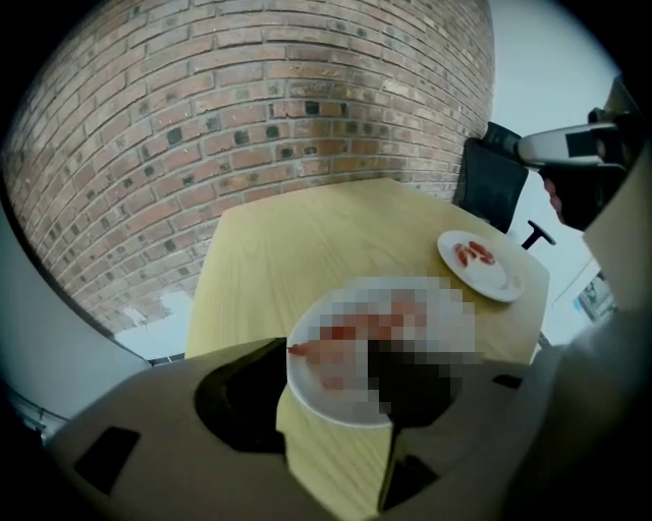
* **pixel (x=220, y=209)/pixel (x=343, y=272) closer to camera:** pixel (x=343, y=272)
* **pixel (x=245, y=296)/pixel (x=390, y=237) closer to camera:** pixel (x=245, y=296)
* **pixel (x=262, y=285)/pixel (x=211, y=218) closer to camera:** pixel (x=262, y=285)
